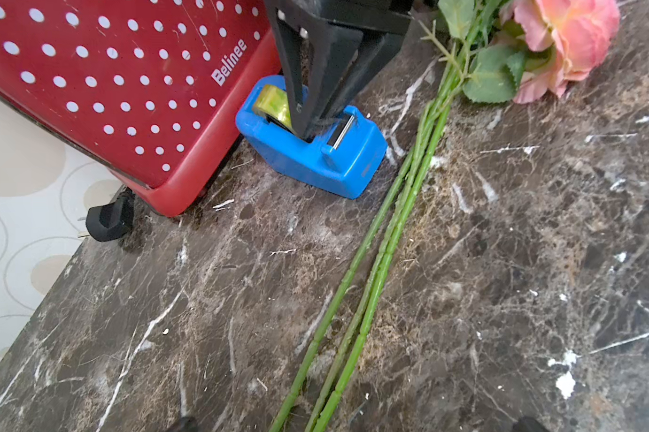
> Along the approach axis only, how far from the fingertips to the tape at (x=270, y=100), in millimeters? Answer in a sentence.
The forward distance from the fingertips along the approach axis to the tape at (x=270, y=100) is 185 millimetres.
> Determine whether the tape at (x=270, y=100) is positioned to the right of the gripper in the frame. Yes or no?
no
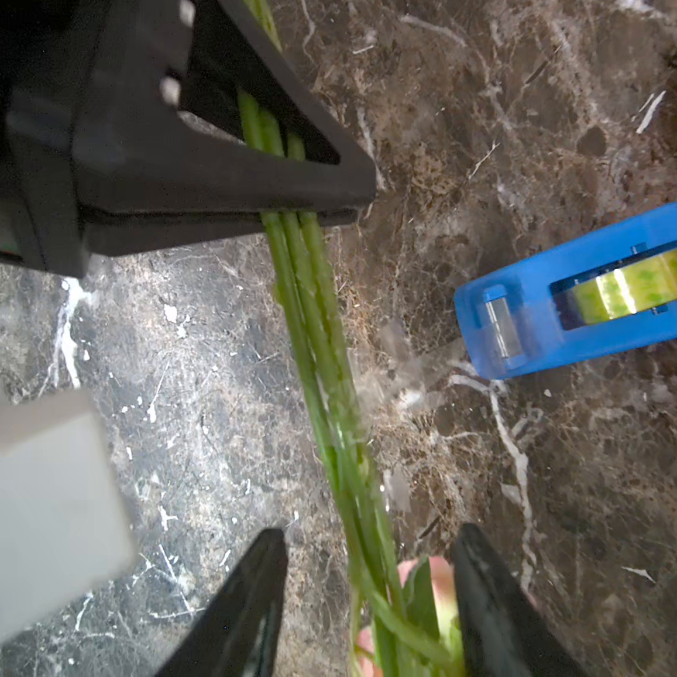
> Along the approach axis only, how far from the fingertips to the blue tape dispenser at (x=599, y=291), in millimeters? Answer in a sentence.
The forward distance from the fingertips along the approach axis to the blue tape dispenser at (x=599, y=291) is 96 millimetres.
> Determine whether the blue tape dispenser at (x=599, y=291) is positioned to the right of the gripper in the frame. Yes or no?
yes
